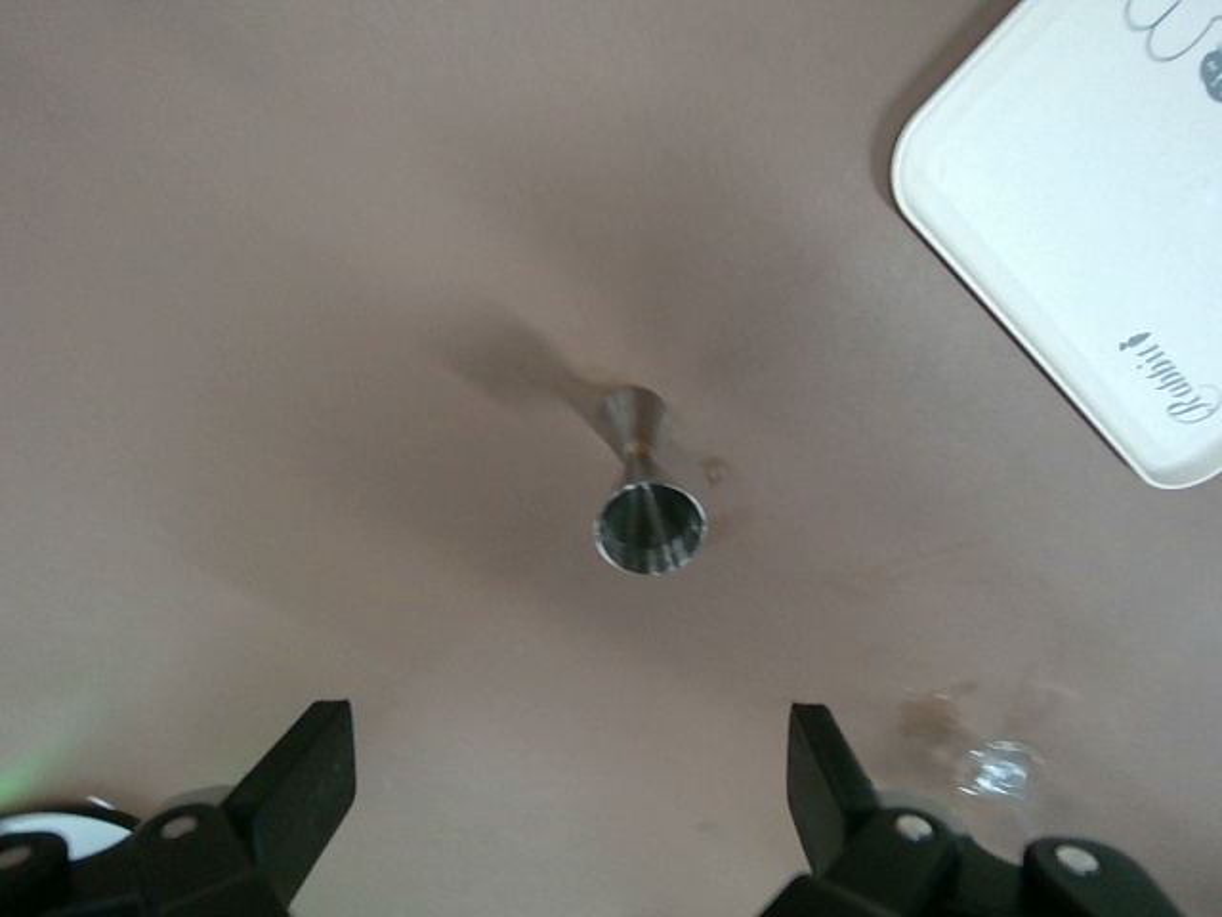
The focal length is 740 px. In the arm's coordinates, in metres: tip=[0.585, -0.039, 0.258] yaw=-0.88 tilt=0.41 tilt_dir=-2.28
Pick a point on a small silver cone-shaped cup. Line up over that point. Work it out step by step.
Small silver cone-shaped cup: at (652, 526)
Where the gripper would land: (559, 351)
Gap right in the picture ~ 0.038 m
Gap up in the picture ~ -0.045 m
Picture right, in the arm's axes = (cos(yaw), sin(yaw)) = (cos(-0.88), sin(-0.88)) = (0.637, -0.771)
Picture up, in the arm's axes = (-sin(yaw), cos(yaw)) = (0.771, 0.637)
Move = gap right * picture right + gap up * picture up = 0.038 * (0.637, -0.771) + (-0.045) * (0.771, 0.637) = (-0.010, -0.058) m
New position = tip + move = (0.585, -0.039) + (-0.010, -0.058) = (0.575, -0.097) m
Length of the move = sqrt((-0.010)**2 + (-0.058)**2) = 0.059 m
Lined up before moving (within 0.02 m)? 0.059 >= 0.02, so no
